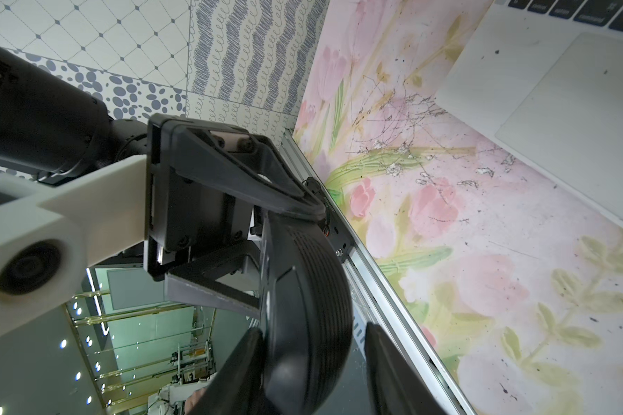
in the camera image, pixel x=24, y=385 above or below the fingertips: below
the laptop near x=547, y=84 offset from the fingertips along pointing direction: 157 millimetres
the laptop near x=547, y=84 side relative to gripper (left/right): right
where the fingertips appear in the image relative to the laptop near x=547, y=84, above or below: below
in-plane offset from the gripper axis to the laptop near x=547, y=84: 196 millimetres right, 84 millimetres up
